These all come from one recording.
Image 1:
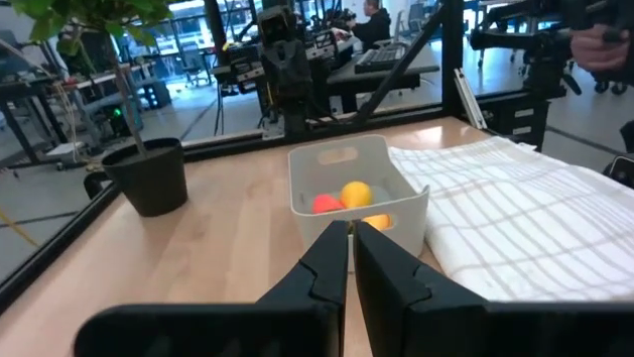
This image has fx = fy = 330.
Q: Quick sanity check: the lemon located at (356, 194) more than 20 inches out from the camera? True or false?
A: False.
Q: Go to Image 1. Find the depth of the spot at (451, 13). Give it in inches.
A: The camera is 26.5 inches from the spot at (451, 13).
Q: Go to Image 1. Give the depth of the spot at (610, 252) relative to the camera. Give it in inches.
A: It's roughly 11.5 inches from the lens.
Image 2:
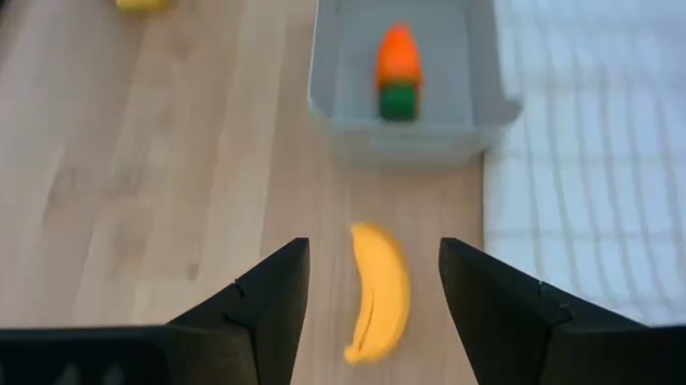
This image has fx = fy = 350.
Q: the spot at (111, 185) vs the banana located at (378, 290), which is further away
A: It's the spot at (111, 185).
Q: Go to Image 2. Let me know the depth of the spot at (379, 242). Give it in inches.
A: It's about 9.6 inches away.
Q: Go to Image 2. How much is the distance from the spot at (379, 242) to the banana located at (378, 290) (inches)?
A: ~1.3 inches
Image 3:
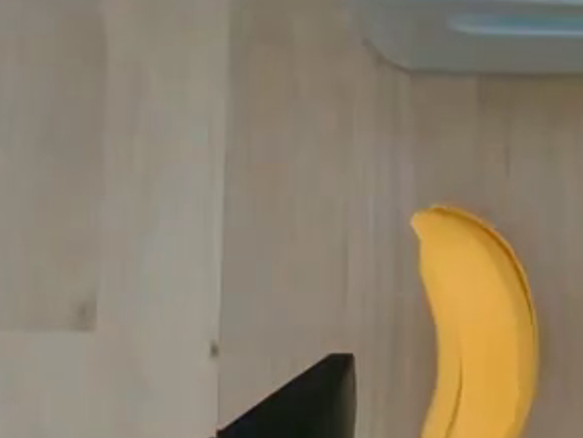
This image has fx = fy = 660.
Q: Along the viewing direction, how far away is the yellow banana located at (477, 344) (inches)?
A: Maybe 7.9 inches.
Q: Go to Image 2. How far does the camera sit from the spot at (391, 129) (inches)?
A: It's roughly 8.6 inches from the lens.
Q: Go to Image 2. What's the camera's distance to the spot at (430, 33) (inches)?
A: 13.0 inches or so.
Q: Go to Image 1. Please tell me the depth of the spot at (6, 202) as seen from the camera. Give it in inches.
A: Somewhere near 118.5 inches.
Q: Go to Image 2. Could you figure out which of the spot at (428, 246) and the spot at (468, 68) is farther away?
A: The spot at (468, 68), by depth.
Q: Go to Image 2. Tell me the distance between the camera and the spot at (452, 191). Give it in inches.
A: About 11.2 inches.
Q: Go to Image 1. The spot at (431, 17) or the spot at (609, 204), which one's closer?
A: The nearer one is the spot at (609, 204).
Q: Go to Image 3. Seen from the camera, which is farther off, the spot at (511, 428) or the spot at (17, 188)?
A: The spot at (17, 188), it's more distant.
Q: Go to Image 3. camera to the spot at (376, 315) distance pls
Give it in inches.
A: The depth is 9.3 inches.
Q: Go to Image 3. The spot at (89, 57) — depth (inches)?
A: 10.5 inches, roughly.
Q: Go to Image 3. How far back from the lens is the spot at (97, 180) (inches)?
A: 10.3 inches, roughly.
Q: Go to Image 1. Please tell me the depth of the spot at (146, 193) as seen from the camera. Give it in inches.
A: I'd estimate 19.6 inches.
